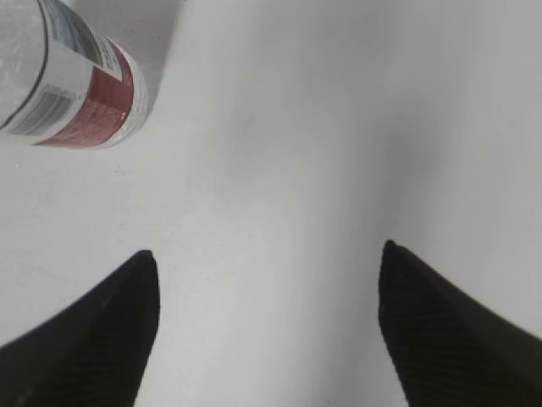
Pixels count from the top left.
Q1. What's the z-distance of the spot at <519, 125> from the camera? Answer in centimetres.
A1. Approx. 26.2 centimetres

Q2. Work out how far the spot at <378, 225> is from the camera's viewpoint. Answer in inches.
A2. Approx. 10.4 inches

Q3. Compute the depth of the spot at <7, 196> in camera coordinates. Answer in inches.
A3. Approx. 10.3 inches

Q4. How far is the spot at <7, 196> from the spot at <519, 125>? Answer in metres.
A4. Approx. 0.323 metres

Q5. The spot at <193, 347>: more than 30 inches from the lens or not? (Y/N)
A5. N

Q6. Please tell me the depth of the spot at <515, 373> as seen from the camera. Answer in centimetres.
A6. Approx. 6.3 centimetres

